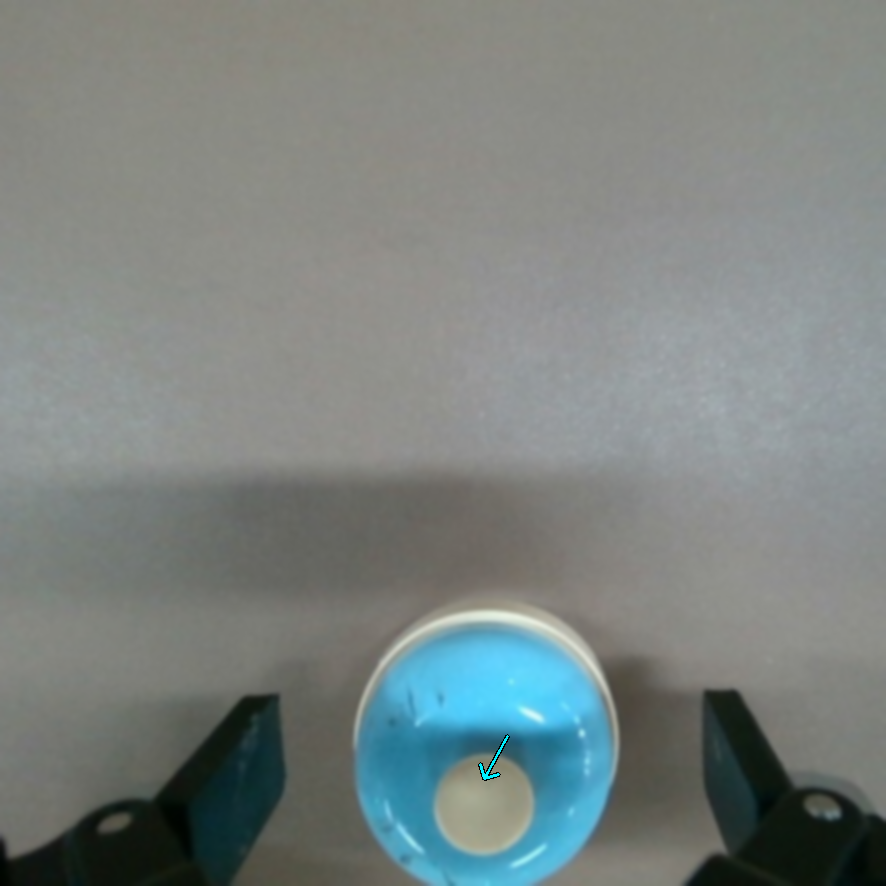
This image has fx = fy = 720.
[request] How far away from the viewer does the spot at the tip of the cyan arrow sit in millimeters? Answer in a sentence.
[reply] From the viewpoint of this photo, the spot at the tip of the cyan arrow is 143 millimetres away.
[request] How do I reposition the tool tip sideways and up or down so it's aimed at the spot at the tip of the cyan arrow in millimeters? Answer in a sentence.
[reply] In the wrist camera view, aligning the jaws with the spot at the tip of the cyan arrow takes a move of 0 millimetres left and 4 millimetres down.
